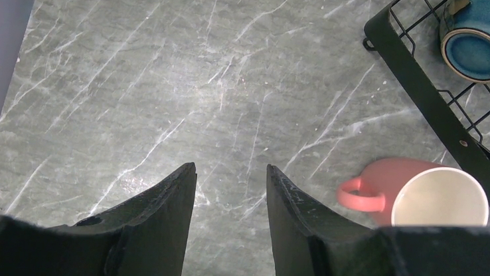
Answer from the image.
Operator: Can you tell me which way the gripper should slide sideways to line up with the pink mug seen at x=421, y=206? Return JSON.
Robot: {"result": "right"}
Operator: Would you say the larger mug seen at x=482, y=21 sits to the left of the gripper? Return JSON.
Robot: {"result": false}
Operator: Judging by the image, which way, down or up, should the larger mug seen at x=482, y=21 go to reach the pink mug seen at x=421, y=206? Return JSON.
Robot: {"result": "down"}
